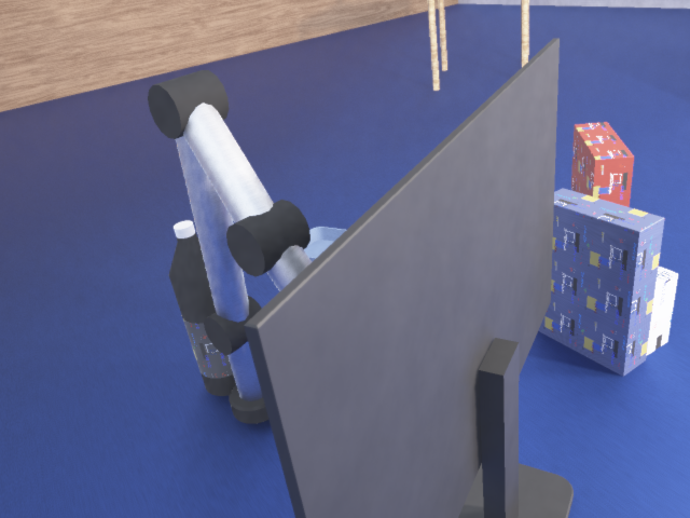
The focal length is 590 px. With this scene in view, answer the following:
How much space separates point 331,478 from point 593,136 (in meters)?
0.943

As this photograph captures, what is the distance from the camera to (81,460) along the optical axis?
37.13 inches

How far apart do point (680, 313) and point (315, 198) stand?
101.9cm

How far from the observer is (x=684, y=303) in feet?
3.540

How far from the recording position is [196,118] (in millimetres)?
698

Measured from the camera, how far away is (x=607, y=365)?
3.143ft

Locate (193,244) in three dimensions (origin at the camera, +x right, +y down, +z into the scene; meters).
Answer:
(-0.236, -0.023, 0.923)

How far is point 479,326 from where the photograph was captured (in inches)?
22.47

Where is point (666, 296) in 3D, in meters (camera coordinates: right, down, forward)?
(0.508, 0.059, 0.938)

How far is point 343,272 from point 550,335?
81.7 cm

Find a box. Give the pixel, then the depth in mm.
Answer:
[603,278], 899 mm

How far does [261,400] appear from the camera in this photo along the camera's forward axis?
3.132 feet

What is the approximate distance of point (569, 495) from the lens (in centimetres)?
75.5

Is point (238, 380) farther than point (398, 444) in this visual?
Yes

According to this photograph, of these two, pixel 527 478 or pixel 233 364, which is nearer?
pixel 527 478

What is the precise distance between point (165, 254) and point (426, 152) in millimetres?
910

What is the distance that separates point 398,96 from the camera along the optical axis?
2.652m

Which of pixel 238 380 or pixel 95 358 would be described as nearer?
pixel 238 380
